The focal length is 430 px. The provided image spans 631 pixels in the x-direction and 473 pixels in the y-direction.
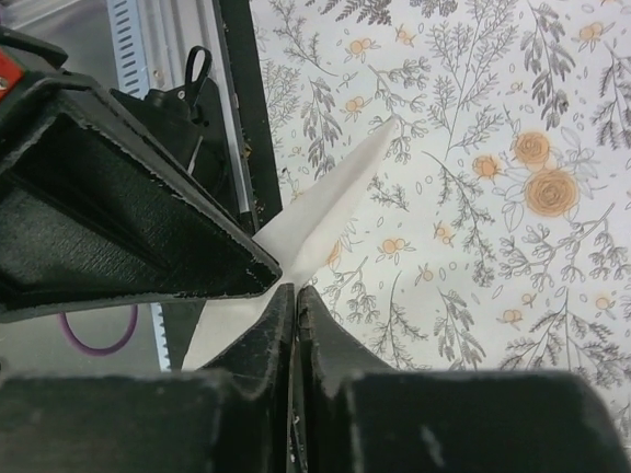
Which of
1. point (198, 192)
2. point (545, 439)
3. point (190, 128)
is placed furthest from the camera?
point (190, 128)

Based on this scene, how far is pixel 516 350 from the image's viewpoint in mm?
357

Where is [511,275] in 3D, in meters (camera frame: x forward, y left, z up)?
(0.363, -0.164, -0.033)

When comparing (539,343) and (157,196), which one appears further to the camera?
(539,343)

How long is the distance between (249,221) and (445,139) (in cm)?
19.9

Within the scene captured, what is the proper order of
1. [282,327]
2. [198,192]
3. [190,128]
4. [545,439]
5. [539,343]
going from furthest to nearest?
[539,343], [190,128], [198,192], [282,327], [545,439]

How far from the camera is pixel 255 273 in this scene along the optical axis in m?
0.137

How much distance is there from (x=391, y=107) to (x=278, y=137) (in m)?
0.112

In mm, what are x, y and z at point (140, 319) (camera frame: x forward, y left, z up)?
(446, 185, -88)

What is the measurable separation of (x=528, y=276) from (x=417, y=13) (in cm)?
25.7

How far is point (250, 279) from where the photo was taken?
137mm

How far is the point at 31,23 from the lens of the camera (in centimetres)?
52.1

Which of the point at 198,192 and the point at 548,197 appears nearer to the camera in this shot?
the point at 198,192

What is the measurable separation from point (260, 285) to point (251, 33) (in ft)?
1.265

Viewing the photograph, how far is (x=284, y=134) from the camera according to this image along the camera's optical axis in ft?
1.396

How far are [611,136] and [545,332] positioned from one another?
0.550 feet

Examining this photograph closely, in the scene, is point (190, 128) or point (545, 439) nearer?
point (545, 439)

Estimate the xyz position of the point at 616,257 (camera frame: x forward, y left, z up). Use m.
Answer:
(0.345, -0.238, -0.017)

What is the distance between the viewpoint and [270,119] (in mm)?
431

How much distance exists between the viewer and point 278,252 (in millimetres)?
148

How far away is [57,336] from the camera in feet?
1.544

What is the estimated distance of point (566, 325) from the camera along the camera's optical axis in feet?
1.146

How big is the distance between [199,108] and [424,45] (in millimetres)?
228
